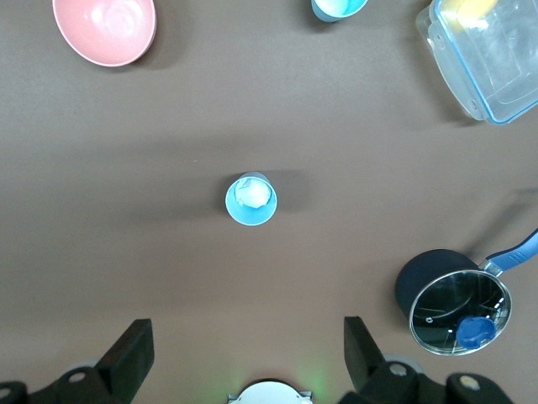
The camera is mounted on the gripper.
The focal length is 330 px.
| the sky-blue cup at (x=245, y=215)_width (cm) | 8 |
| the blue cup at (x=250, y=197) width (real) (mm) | 81 |
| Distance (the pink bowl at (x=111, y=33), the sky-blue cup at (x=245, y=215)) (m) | 0.34 |
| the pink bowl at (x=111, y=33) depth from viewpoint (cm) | 48 |
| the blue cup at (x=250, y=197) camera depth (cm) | 54 |
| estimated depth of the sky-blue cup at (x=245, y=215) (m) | 0.53 |
